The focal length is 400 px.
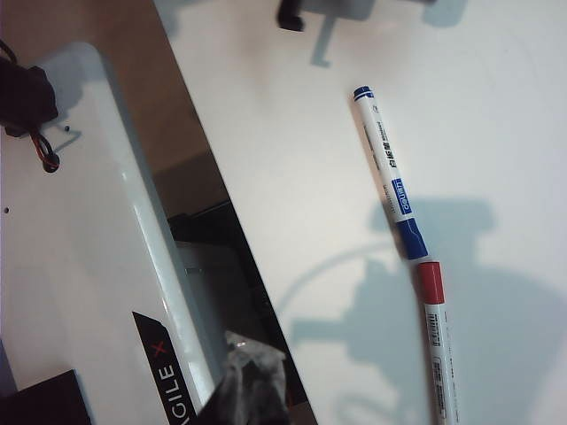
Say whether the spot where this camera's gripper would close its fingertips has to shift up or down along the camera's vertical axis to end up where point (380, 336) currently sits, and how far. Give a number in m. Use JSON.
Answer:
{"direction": "down", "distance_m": 0.066}

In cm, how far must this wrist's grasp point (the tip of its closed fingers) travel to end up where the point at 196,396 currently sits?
30.2

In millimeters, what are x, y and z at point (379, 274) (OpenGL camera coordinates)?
(75, -52, -333)

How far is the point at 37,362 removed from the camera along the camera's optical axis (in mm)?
390

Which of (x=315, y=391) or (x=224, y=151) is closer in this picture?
(x=315, y=391)

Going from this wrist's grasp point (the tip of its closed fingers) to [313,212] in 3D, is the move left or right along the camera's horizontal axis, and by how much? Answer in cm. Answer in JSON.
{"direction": "right", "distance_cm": 3.0}

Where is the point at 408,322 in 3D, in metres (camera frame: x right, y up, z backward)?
(0.097, -0.090, -0.326)

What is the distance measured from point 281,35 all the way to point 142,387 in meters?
0.340

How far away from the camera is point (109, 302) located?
380mm

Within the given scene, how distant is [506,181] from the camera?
0.316 meters

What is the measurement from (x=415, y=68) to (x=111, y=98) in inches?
11.29

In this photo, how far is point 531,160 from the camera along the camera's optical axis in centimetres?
31.4

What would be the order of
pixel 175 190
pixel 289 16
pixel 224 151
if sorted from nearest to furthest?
pixel 289 16 → pixel 224 151 → pixel 175 190

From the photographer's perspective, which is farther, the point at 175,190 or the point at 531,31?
the point at 175,190

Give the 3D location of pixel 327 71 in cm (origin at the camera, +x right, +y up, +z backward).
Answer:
(3.4, 12.1, -34.9)

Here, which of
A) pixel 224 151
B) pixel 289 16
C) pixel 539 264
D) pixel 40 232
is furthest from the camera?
pixel 40 232

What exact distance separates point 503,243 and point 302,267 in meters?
0.160

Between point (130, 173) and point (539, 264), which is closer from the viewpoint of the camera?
point (539, 264)

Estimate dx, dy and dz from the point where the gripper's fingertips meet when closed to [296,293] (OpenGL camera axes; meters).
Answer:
(0.016, -0.034, -0.250)

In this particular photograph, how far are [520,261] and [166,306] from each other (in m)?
0.300

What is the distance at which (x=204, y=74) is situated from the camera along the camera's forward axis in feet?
1.219

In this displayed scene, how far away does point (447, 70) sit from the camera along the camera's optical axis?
12.95 inches

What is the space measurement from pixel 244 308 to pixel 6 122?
0.633 m

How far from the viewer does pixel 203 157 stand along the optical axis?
3.789 feet

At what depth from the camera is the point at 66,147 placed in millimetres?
397

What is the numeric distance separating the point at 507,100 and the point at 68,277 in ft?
1.373

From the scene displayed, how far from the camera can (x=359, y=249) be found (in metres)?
0.337
